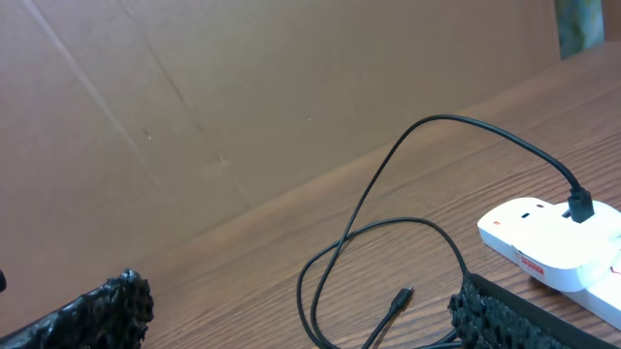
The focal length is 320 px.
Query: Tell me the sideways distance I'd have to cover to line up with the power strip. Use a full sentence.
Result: I need to move sideways to line up with the power strip, and the move is 18 centimeters right.
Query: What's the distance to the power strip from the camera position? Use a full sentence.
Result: Along the camera's viewing axis, the power strip is 22 centimeters out.
